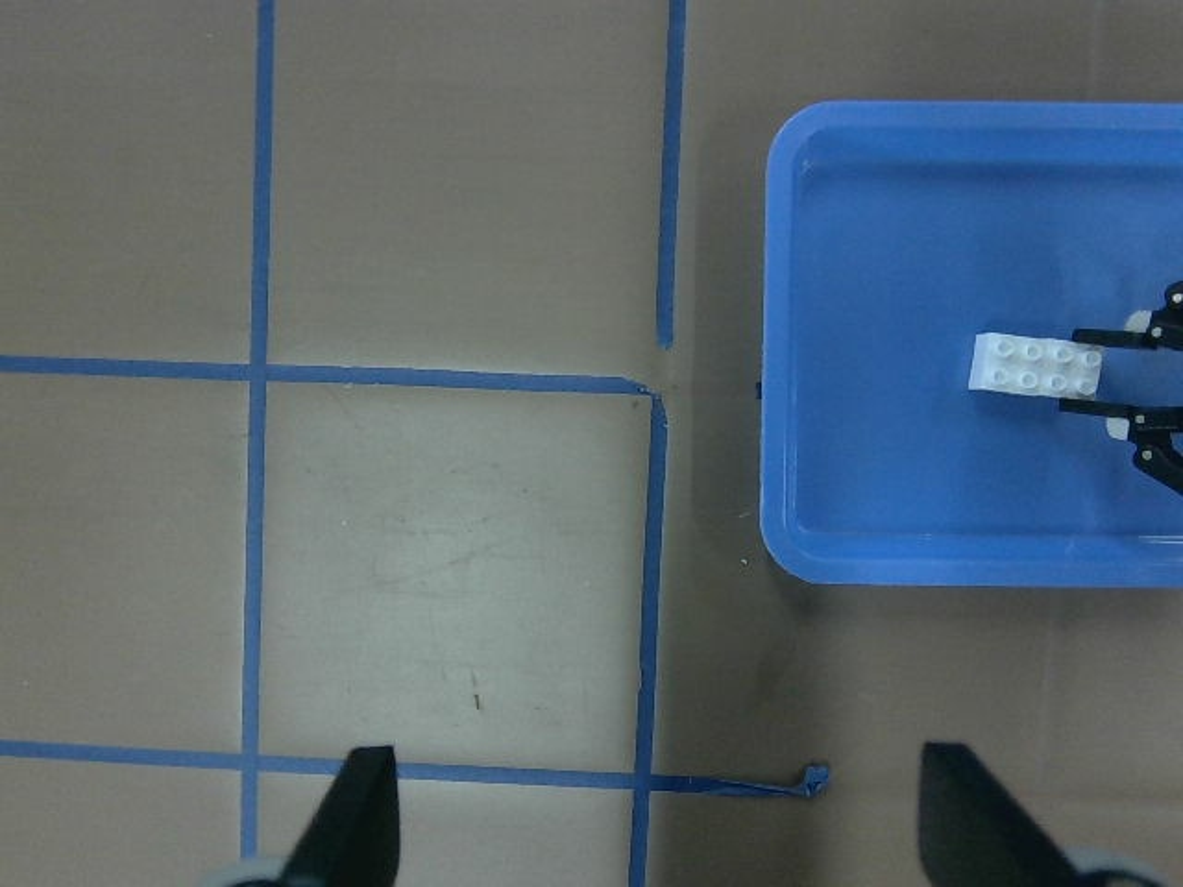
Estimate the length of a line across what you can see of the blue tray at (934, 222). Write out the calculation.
Physical size ≈ 26.3 cm
Edge pixels: (972, 104), (972, 583)
Size in the image = 583 - 104 = 479 px
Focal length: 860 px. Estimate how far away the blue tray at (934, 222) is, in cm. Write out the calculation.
Depth = focal length · physical size / size in the image = 860 · 26.3 / 479 = 47.2 cm
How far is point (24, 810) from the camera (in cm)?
53.3
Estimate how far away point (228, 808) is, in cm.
53.0
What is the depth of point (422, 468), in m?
0.516
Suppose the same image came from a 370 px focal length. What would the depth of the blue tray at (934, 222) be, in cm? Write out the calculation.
Depth = focal length · physical size / size in the image = 370 · 26.3 / 479 = 20.3 cm
